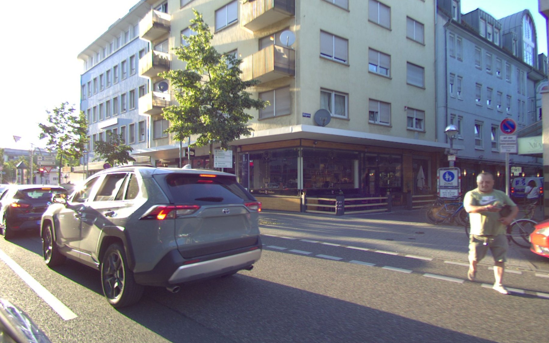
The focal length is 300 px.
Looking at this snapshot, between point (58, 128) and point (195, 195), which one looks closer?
point (195, 195)

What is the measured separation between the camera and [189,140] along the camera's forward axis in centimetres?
1650

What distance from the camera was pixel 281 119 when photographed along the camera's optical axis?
1600cm

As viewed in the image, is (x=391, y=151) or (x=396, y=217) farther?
(x=391, y=151)

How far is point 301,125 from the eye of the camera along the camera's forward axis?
1294cm

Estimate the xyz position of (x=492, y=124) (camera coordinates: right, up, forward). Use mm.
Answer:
(19026, 4013, 27085)

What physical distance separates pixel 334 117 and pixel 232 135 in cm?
663

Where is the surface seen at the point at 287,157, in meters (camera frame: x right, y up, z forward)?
(0.67, 0.70, 15.58)

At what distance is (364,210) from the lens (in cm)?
1666

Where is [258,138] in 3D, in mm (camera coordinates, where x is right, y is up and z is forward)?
(-834, 1610, 15171)

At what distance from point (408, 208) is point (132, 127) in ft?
77.6

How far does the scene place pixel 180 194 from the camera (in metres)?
3.24

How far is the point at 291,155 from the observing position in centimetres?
1539

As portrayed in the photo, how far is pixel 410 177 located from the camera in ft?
67.2

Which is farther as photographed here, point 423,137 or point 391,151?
point 423,137

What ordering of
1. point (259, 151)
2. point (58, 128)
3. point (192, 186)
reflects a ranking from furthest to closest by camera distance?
point (58, 128) > point (259, 151) > point (192, 186)

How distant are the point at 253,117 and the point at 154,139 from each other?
1334 centimetres

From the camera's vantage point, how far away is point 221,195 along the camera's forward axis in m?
3.55

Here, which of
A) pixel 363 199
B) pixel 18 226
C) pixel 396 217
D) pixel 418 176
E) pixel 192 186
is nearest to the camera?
pixel 192 186

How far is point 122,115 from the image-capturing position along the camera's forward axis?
28.3 m

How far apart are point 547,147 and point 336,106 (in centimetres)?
914

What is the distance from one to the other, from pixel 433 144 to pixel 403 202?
13.1ft

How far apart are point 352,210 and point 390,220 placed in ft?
13.4
